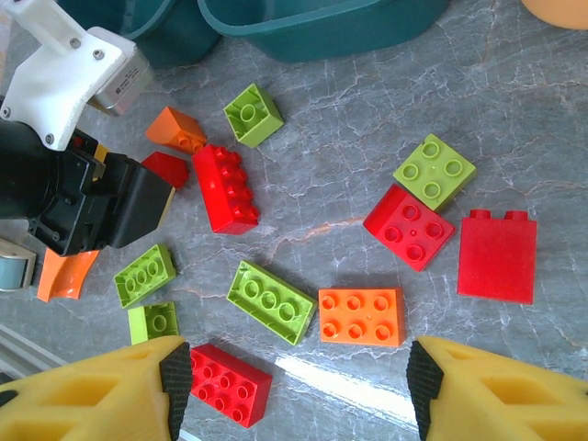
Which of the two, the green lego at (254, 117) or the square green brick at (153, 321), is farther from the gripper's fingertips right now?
The square green brick

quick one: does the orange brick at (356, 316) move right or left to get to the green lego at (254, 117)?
Left

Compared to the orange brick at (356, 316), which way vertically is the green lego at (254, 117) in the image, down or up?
Up

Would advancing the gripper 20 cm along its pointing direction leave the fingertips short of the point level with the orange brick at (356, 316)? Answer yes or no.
No

